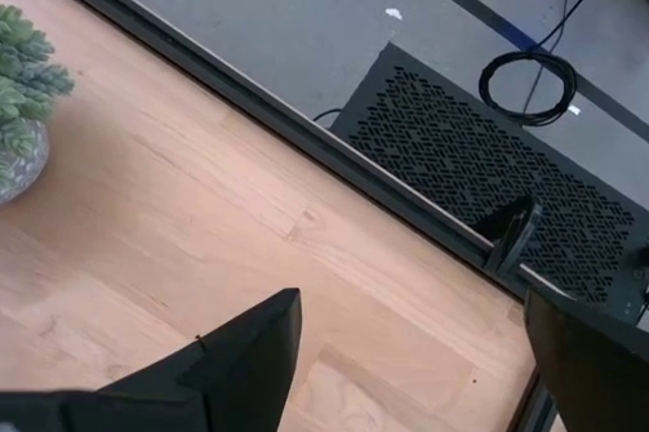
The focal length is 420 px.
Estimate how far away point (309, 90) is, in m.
1.290
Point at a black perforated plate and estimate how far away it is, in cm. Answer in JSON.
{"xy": [463, 155], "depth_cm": 70.5}
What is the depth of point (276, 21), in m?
1.317
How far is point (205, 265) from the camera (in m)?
0.313
